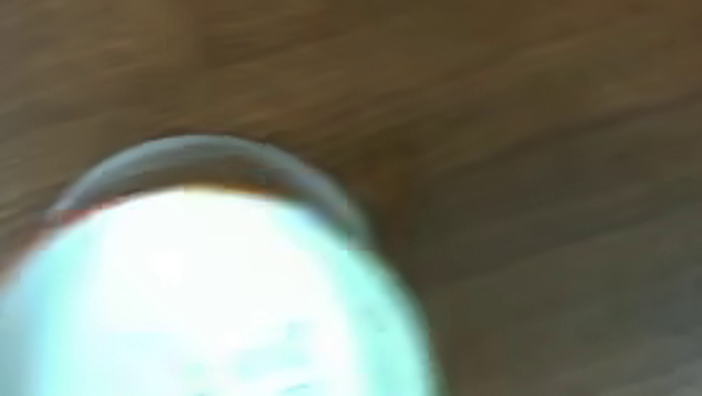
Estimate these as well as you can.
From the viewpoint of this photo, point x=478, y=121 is 226 millimeters away.
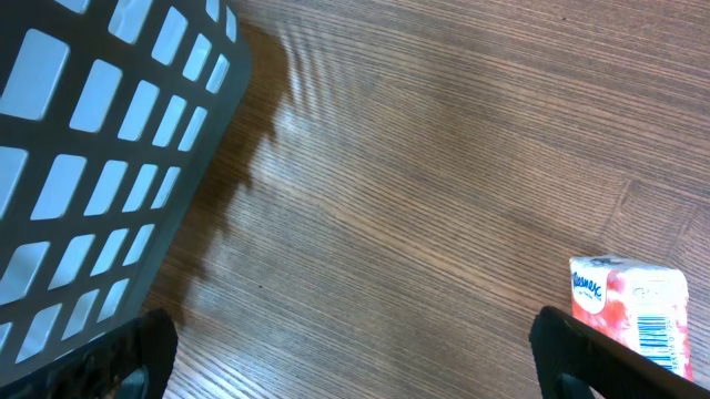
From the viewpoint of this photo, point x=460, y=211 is 227 millimeters away.
